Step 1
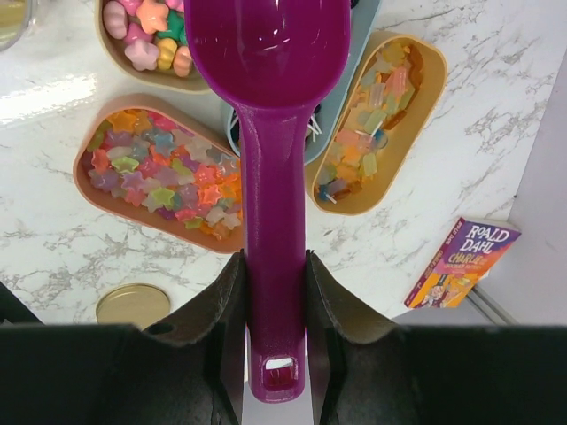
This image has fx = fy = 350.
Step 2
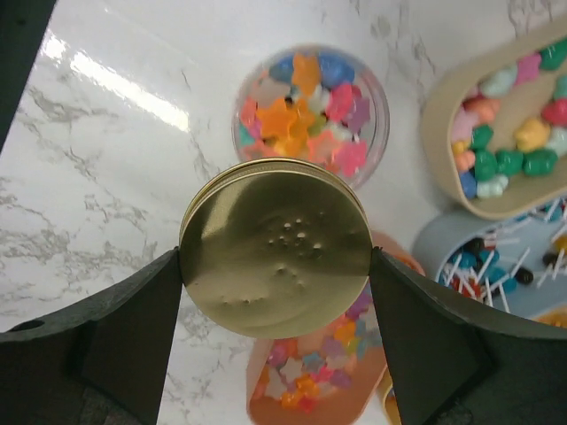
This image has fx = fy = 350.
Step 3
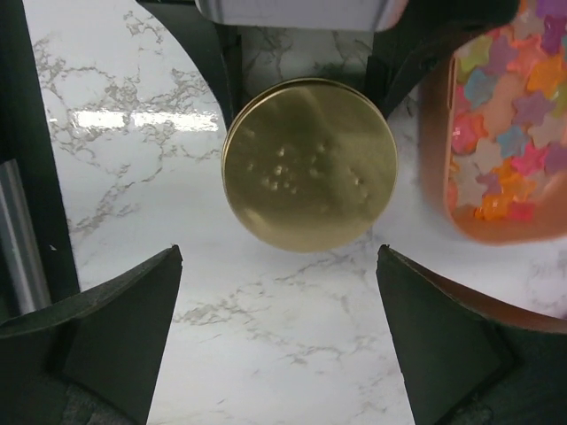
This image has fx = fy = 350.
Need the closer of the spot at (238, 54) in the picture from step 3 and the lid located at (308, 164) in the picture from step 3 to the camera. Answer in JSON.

{"estimate": "lid located at (308, 164) in the picture from step 3"}

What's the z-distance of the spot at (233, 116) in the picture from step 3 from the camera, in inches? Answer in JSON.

{"estimate_in": 7}

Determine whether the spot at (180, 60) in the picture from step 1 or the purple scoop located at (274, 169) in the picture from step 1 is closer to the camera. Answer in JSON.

{"estimate": "purple scoop located at (274, 169) in the picture from step 1"}

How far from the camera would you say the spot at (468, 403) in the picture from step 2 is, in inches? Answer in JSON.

{"estimate_in": 3}

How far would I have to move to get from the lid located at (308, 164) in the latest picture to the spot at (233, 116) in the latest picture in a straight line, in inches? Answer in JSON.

{"estimate_in": 2}

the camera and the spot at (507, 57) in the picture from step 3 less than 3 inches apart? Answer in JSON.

{"estimate": false}

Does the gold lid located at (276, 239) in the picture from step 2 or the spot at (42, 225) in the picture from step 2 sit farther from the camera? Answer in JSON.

{"estimate": "spot at (42, 225) in the picture from step 2"}

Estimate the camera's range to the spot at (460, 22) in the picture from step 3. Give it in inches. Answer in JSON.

{"estimate_in": 4}

